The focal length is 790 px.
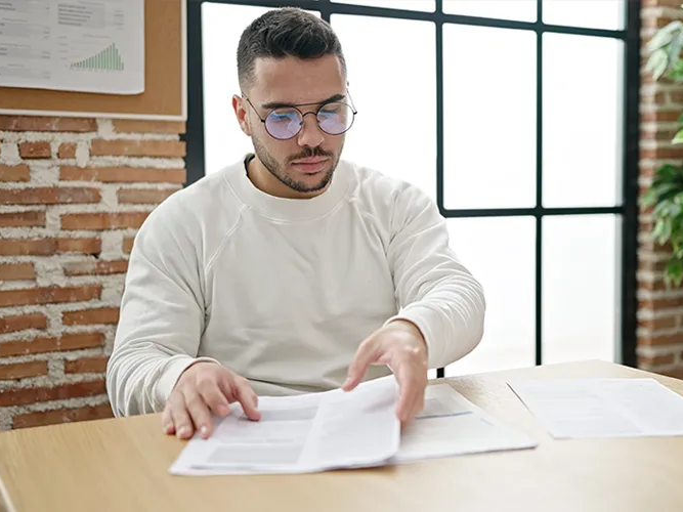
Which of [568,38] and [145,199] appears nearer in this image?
[145,199]

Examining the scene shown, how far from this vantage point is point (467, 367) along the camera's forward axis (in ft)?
10.0

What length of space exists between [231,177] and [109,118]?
67cm

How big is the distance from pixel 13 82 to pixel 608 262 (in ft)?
7.99

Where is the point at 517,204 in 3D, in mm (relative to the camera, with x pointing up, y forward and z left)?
(204, 3120, -694)

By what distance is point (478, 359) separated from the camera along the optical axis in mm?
3089

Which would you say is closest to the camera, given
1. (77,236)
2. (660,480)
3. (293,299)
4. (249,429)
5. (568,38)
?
(660,480)

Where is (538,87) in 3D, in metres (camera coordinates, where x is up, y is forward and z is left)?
(0.66, 3.09, -0.77)

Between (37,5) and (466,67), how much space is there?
154cm

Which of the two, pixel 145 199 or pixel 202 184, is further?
pixel 145 199

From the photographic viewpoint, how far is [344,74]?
1.66 metres

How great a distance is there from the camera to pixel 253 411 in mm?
1112

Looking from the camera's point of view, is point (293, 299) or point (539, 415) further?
point (293, 299)

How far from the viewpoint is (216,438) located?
105cm

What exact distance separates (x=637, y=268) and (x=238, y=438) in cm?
269

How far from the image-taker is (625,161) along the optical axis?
130 inches

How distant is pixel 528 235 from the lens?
3166 mm

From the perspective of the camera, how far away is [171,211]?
1682 mm

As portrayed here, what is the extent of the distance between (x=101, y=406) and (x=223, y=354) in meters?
0.81

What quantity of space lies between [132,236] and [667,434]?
1617 mm

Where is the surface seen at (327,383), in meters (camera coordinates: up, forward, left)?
(-0.26, 1.60, 0.03)

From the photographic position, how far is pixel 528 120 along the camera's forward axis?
3.11 metres

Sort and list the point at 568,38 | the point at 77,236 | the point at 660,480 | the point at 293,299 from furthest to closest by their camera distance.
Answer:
the point at 568,38 > the point at 77,236 > the point at 293,299 > the point at 660,480
